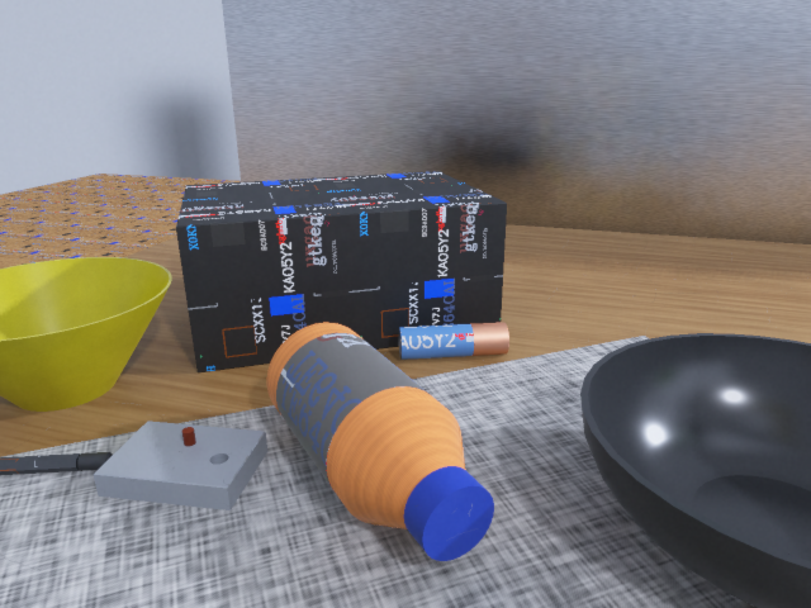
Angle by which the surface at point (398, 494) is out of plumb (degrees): 18
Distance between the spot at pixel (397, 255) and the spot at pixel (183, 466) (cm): 18
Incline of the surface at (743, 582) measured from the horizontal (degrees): 66
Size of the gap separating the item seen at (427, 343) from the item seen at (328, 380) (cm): 6
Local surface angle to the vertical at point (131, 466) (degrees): 90
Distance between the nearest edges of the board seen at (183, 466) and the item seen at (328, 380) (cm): 1
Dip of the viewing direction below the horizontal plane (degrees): 21
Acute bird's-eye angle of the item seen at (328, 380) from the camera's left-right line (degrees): 61
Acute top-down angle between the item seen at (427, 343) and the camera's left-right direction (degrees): 6
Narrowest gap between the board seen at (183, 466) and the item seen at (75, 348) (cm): 5
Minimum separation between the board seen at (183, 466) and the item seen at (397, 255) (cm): 8
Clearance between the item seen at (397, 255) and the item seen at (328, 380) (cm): 7
